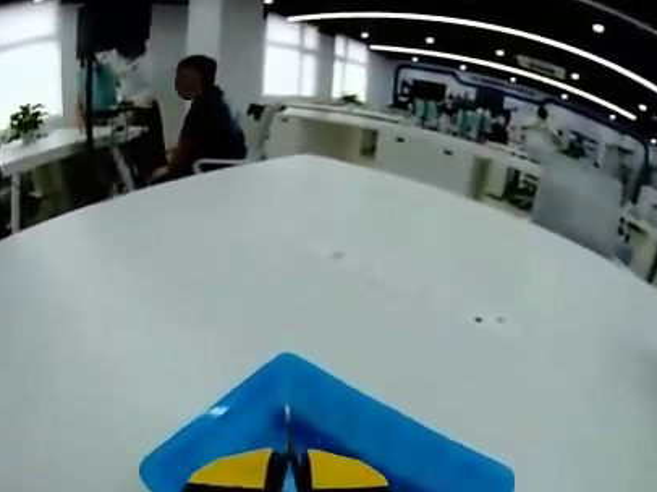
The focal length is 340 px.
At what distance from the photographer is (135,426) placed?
0.189m

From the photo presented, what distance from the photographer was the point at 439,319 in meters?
0.360

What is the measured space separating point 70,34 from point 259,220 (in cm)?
435.5

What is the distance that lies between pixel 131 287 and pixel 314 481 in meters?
0.345

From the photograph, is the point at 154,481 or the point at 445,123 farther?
the point at 445,123

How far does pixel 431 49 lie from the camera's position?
5.011 meters

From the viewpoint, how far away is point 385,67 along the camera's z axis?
559.4cm

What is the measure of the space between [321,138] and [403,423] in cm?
316.9

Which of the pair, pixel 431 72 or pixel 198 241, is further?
pixel 431 72

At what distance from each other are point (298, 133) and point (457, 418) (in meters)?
2.889

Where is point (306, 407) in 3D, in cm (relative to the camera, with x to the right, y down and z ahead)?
(-1.3, 10.6, 20.7)

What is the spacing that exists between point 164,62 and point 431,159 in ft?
11.479

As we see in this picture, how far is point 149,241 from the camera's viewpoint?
0.445 metres

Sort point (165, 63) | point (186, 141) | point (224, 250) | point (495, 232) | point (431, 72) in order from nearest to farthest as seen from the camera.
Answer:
point (224, 250)
point (495, 232)
point (186, 141)
point (165, 63)
point (431, 72)

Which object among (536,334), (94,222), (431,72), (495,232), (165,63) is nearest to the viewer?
(536,334)

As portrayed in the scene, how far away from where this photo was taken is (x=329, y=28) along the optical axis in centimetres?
517.7

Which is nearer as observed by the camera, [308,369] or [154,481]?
[154,481]

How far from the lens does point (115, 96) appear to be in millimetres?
1236

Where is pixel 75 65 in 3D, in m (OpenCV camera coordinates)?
(-2.895, -2.311, 2.847)

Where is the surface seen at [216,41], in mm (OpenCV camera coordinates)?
(-1088, -2192, 2995)

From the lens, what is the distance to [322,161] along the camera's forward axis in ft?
3.419

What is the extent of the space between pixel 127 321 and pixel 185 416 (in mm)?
135

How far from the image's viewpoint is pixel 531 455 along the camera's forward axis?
20.2 centimetres
